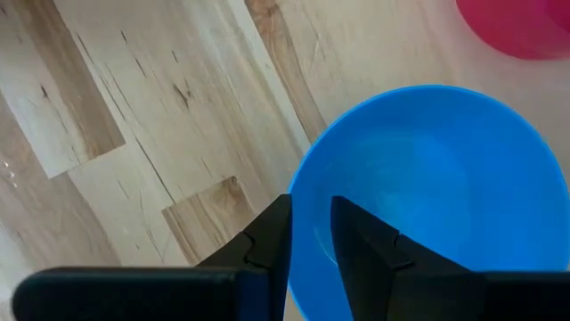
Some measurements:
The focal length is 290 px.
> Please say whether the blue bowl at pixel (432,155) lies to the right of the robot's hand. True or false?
true
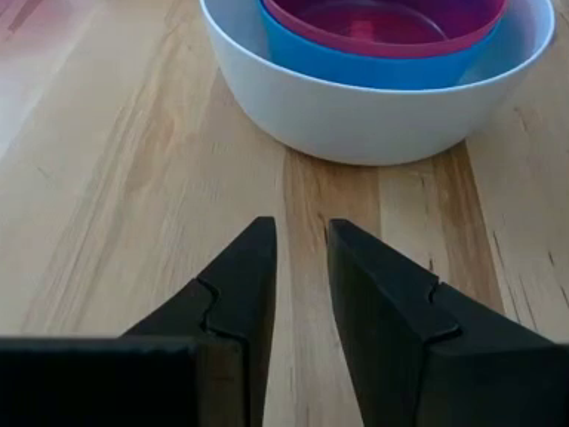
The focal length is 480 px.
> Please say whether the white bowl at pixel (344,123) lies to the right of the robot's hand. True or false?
true
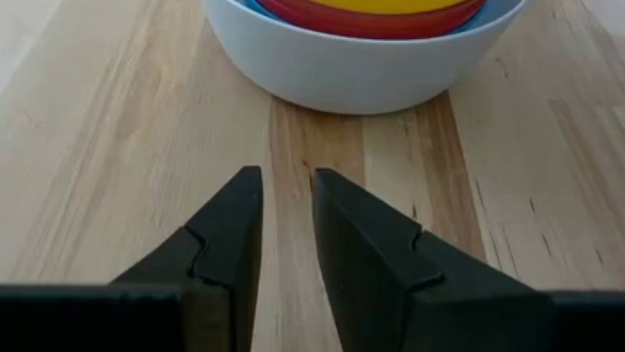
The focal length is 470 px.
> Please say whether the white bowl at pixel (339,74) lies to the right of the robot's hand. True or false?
true
